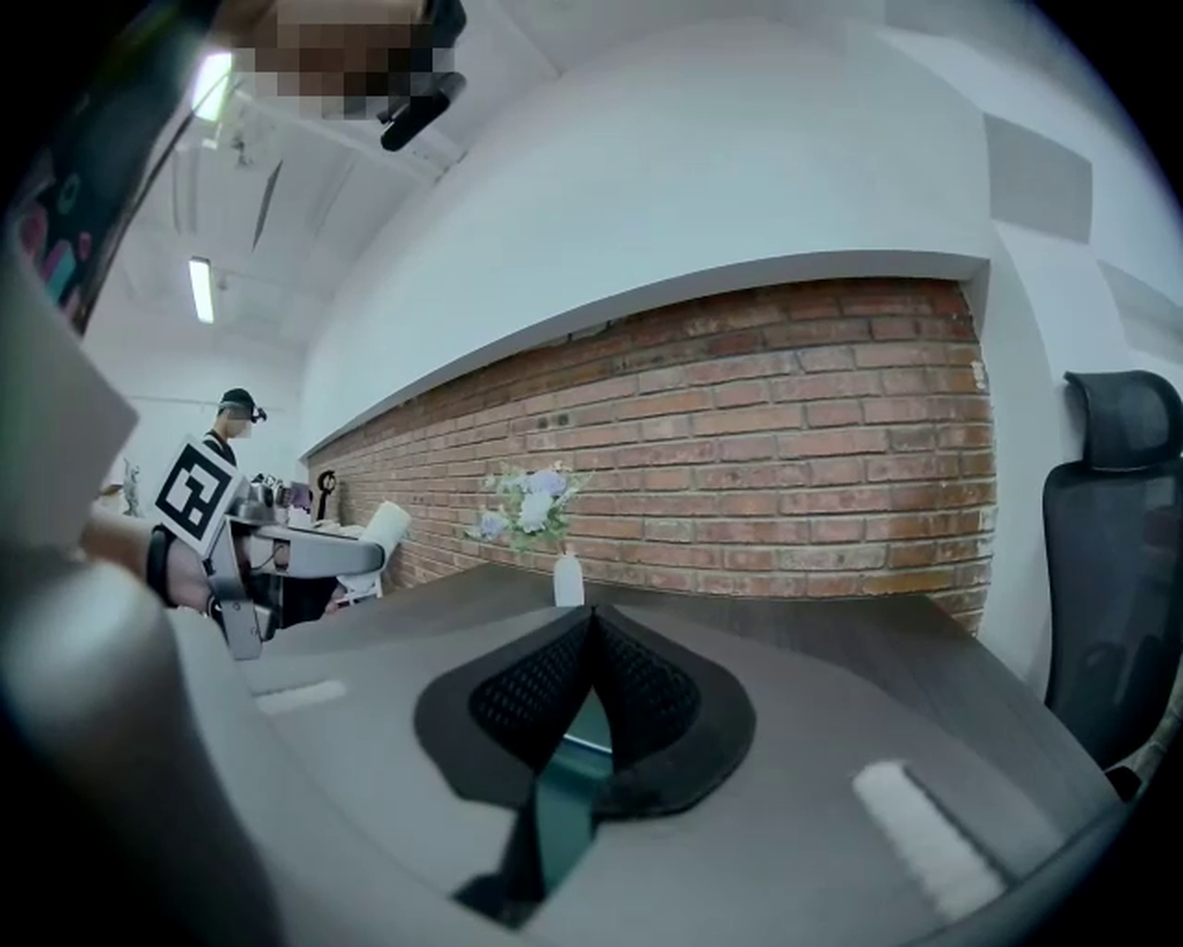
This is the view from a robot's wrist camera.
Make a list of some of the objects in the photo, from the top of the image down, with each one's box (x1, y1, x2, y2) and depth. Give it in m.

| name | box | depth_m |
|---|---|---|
| artificial flower bouquet | [466, 462, 590, 551] | 0.476 |
| white vase | [555, 551, 584, 607] | 0.546 |

